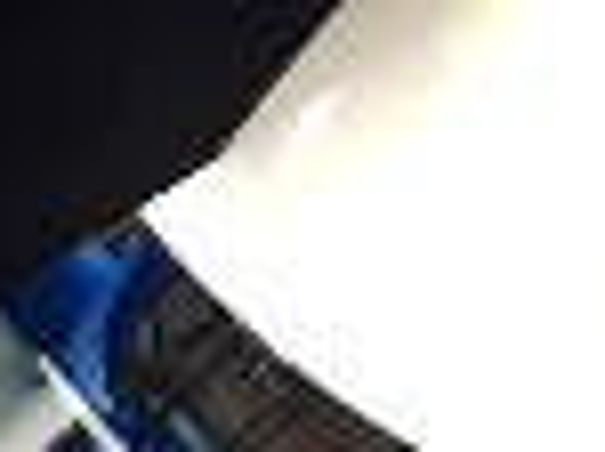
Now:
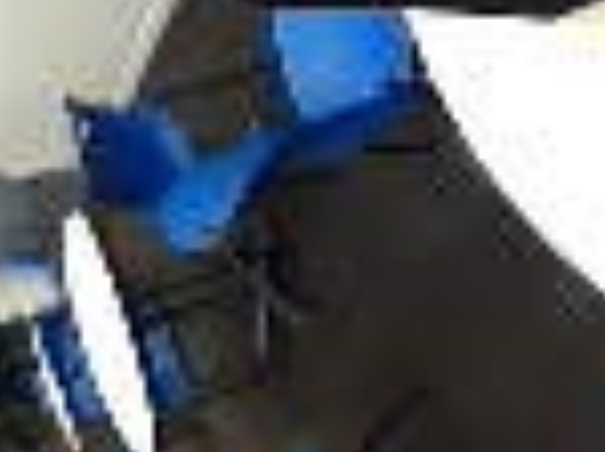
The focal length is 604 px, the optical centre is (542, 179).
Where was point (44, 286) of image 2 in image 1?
[71, 390]
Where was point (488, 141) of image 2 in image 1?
[245, 303]
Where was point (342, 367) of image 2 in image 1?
hidden
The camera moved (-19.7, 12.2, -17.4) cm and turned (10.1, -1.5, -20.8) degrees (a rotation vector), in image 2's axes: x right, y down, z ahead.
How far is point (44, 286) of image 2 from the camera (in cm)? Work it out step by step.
Match in image 1: (71, 390)
Lens distortion: too large to triangulate
Depth: about 423.3 cm
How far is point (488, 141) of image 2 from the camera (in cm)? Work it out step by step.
Match in image 1: (245, 303)
Lens distortion: too large to triangulate
Depth: about 59.8 cm
